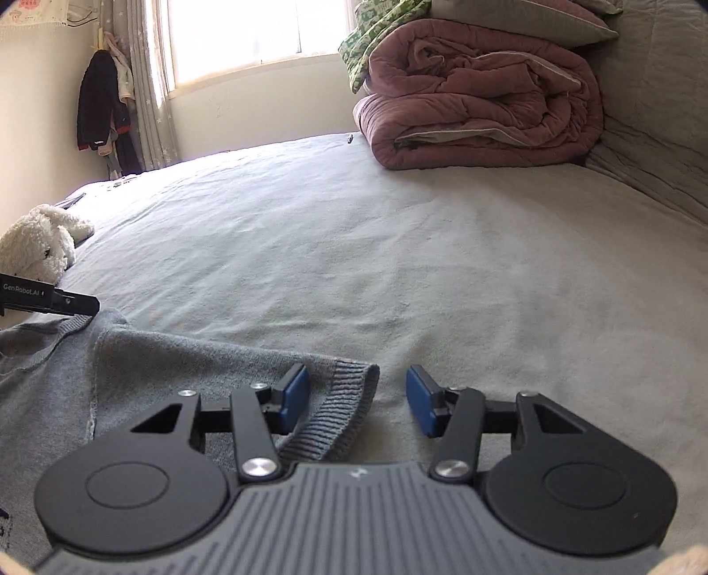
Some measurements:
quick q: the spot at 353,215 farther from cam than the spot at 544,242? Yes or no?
yes
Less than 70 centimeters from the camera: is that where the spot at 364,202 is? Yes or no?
yes
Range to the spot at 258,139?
199.5 centimeters
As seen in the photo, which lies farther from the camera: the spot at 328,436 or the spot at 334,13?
the spot at 334,13
